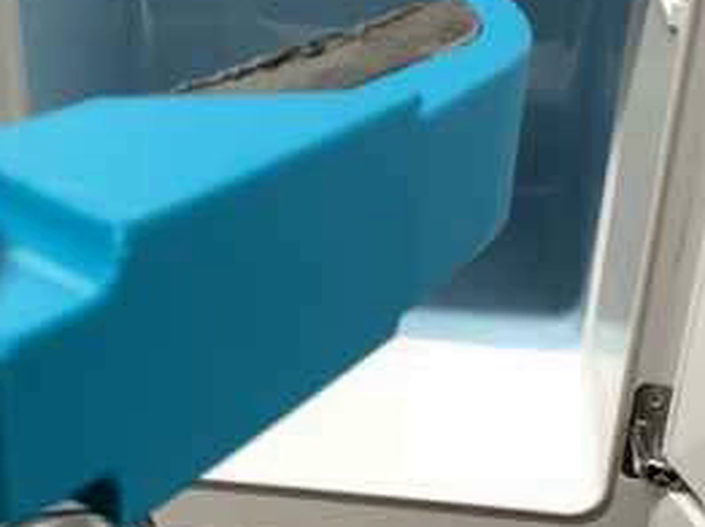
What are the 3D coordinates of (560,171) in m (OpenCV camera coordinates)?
(0.093, -0.041, 0.520)

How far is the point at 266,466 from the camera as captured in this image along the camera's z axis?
1.248 feet

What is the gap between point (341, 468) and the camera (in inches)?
14.96

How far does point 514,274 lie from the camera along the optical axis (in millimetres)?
461

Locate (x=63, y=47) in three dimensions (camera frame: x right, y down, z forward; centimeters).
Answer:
(-10.4, -7.8, 42.9)

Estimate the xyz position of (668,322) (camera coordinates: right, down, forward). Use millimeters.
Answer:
(88, 17, 325)

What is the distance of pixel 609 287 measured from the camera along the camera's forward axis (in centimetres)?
38.4

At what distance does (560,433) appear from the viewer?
395mm

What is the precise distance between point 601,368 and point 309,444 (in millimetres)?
98

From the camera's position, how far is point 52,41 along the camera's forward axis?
418 millimetres

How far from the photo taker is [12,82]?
1.277 feet

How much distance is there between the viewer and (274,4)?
49.8 cm

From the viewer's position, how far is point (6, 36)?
382 millimetres
